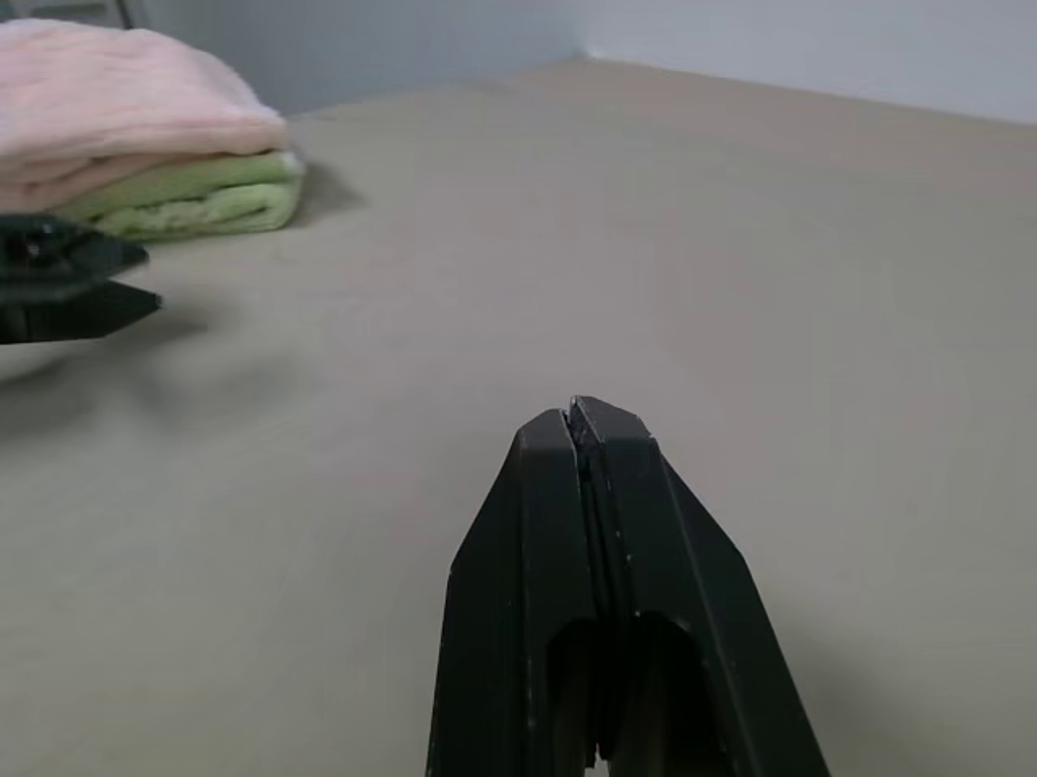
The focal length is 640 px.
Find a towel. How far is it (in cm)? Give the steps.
Location: (217, 195)
Opposite edges: (177, 163), (184, 237)
Span in pixels = √((184 − 177)² + (237 − 163)²) = 74 px
True span ≈ 4.3 cm
Distance from the camera = focal length × true span ÷ span in pixels = 640 × 4.3 ÷ 74 = 37.2 cm
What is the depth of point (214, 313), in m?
0.318
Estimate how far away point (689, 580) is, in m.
0.061
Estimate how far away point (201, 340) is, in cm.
29.4
